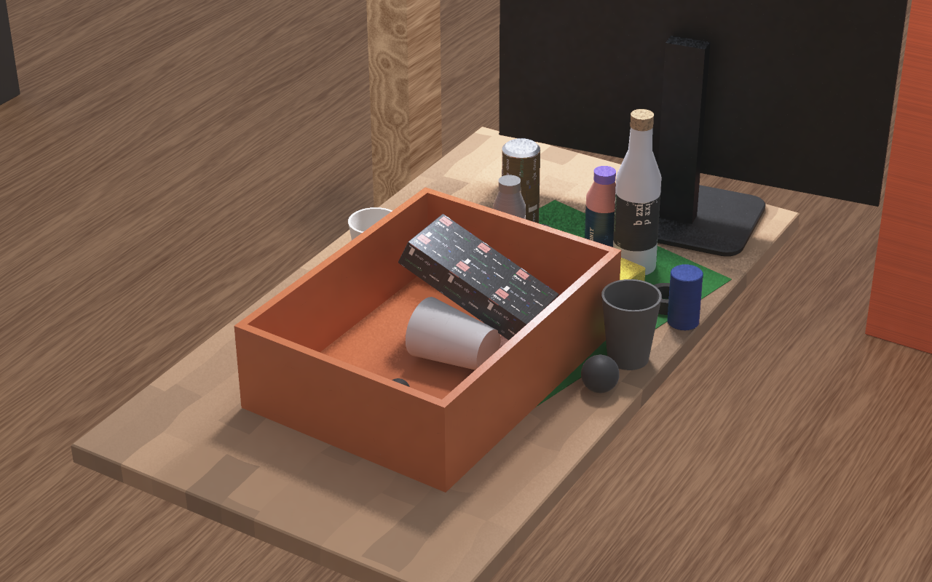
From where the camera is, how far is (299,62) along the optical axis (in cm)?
510.5

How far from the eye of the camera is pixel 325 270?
2218mm

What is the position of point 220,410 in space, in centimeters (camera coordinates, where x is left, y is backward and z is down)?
(29.8, -216.5, 14.6)

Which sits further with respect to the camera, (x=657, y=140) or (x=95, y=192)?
(x=95, y=192)

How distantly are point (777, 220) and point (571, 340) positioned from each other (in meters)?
0.49

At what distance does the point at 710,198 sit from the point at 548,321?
1.789 feet

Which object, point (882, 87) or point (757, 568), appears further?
point (757, 568)

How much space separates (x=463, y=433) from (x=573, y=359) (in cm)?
25.3

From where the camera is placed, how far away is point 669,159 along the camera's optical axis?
247.9 centimetres

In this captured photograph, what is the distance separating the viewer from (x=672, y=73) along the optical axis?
240.9cm

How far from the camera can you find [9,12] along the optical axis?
541.4 centimetres

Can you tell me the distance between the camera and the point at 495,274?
7.317 ft

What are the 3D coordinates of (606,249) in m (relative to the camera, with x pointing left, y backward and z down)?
(-0.177, -2.248, -0.053)

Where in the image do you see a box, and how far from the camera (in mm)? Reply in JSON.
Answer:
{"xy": [476, 276], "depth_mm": 2211}

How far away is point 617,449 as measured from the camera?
356.9 centimetres

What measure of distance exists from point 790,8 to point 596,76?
29.9cm

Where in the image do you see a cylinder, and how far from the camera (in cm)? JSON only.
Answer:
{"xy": [684, 297], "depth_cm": 227.8}

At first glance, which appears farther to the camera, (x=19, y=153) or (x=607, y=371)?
(x=19, y=153)

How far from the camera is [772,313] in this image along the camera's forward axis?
398.9 centimetres
